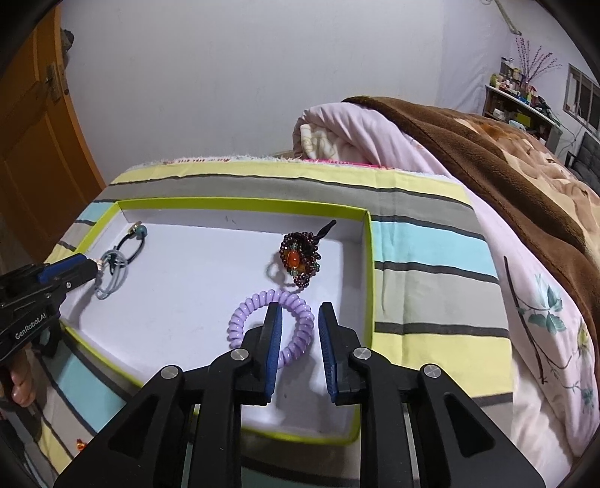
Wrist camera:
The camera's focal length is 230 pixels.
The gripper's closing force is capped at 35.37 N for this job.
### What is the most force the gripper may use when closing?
35.37 N

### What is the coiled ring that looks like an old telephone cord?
A spiral hair tie

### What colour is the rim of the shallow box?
The rim is lime green.

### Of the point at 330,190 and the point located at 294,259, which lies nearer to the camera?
point located at 294,259

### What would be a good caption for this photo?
Robotic grippers reach toward hair ties in a shallow tray on a striped cloth.

